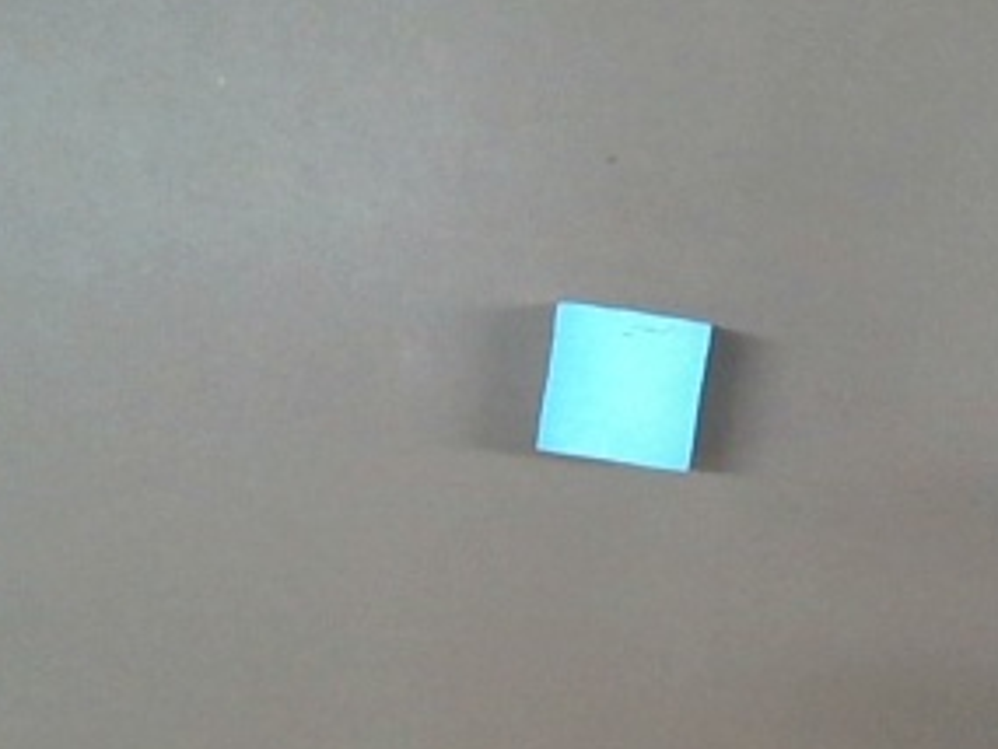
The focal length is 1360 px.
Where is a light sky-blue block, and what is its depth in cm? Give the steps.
Location: (628, 369)
Opposite edges: (549, 375), (701, 398)
Size in the image = sqrt((701 - 549)^2 + (398 - 375)^2) = 154 px
Actual size ≈ 6.1 cm
Distance = focal length * actual size / size in the image = 1360 * 6.1 / 154 = 53.9 cm
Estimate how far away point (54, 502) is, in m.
0.604
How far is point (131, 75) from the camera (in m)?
0.572
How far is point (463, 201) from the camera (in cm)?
58.3
